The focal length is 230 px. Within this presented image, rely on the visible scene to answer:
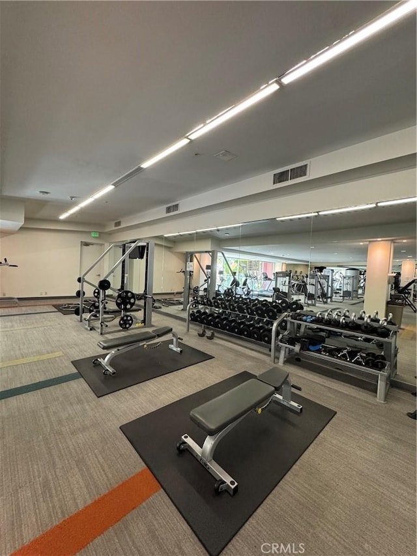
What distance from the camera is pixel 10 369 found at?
2.99 metres

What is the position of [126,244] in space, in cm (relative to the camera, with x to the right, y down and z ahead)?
(-212, -86, 609)

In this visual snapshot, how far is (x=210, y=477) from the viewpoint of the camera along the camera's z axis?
1612mm

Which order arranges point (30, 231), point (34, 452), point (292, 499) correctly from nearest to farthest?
point (292, 499)
point (34, 452)
point (30, 231)

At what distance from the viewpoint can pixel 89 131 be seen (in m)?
2.80

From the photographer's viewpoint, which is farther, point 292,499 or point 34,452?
point 34,452

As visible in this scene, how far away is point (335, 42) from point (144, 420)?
10.8 ft

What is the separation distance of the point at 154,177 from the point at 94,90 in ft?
6.60

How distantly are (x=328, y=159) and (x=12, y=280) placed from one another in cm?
972

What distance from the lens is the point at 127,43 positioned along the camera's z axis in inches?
64.6

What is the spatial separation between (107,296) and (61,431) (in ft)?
23.9

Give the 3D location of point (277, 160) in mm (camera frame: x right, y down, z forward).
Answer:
(960, -1648, 3279)

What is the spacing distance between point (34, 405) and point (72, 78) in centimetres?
300

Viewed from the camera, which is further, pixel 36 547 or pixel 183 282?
pixel 183 282

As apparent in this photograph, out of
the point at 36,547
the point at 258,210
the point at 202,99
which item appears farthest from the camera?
the point at 258,210

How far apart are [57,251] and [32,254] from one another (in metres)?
0.74

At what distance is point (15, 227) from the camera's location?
663 centimetres

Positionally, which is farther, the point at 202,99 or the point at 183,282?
the point at 183,282

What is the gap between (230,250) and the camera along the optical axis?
5336 millimetres

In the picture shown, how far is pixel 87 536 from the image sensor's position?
3.96ft

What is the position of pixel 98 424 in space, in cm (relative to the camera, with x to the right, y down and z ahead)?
(-96, 129, 206)

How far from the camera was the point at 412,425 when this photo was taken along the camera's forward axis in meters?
2.24

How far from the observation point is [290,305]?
424cm
